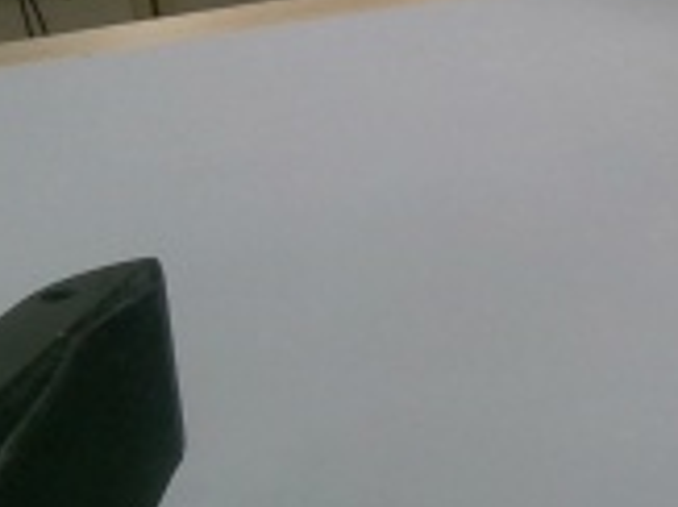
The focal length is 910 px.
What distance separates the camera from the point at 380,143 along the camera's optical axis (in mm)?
363

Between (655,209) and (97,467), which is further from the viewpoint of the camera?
(655,209)

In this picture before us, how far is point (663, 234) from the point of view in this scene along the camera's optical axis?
297 millimetres

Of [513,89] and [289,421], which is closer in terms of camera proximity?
[289,421]

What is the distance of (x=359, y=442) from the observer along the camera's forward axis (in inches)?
9.12

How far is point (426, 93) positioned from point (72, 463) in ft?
1.108

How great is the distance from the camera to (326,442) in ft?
0.764

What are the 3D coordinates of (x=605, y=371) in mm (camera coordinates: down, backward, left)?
(33, -244, -74)

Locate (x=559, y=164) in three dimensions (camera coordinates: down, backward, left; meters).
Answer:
(-0.035, -0.343, -0.086)

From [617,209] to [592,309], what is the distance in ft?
0.196

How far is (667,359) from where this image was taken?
0.246 metres

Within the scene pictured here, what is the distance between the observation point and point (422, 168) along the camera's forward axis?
0.345 metres

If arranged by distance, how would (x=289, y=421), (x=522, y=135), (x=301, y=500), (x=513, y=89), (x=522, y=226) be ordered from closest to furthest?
1. (x=301, y=500)
2. (x=289, y=421)
3. (x=522, y=226)
4. (x=522, y=135)
5. (x=513, y=89)

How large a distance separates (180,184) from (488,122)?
0.126 metres

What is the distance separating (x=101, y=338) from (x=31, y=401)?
0.034 ft

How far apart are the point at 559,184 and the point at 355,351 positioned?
0.116m

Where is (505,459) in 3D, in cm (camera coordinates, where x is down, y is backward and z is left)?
(5.1, -22.1, -4.2)

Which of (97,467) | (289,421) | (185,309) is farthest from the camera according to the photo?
(185,309)

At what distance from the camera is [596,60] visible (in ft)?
1.387

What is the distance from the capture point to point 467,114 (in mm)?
381

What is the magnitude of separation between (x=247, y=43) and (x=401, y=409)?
0.267 metres

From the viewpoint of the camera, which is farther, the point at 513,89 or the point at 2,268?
the point at 513,89

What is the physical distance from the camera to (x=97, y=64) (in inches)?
17.31
